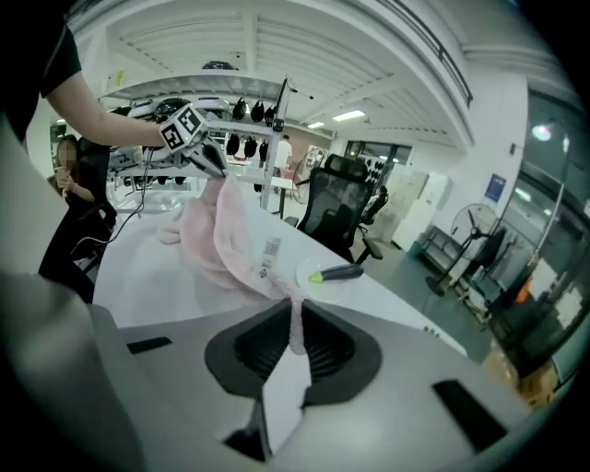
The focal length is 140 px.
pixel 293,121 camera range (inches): 181
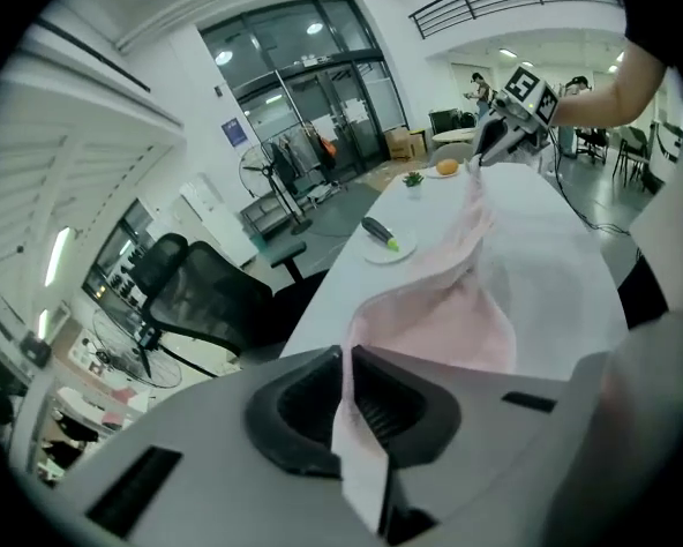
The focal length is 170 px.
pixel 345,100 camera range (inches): 102
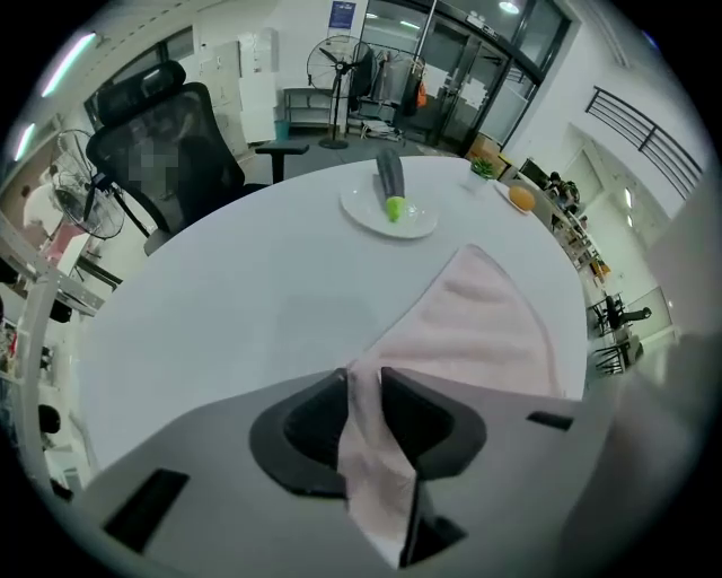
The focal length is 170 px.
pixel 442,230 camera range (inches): 10
